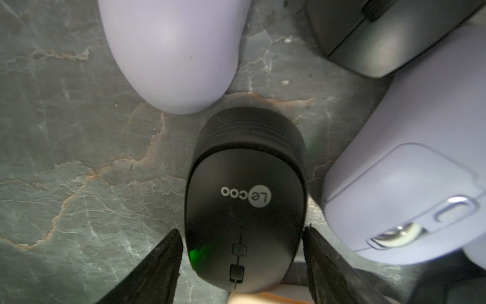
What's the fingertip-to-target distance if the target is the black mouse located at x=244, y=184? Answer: 0.044 metres
